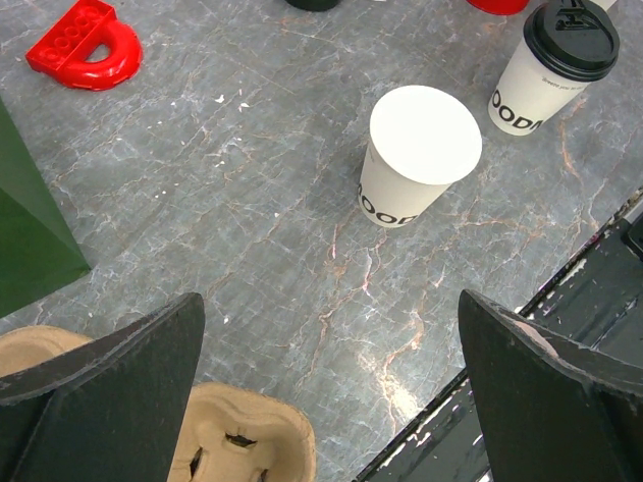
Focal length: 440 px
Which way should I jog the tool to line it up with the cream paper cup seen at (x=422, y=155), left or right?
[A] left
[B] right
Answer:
[B]
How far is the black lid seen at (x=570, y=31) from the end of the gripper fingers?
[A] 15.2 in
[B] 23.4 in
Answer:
[A]
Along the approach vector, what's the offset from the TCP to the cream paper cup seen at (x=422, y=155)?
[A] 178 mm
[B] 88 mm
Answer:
[A]
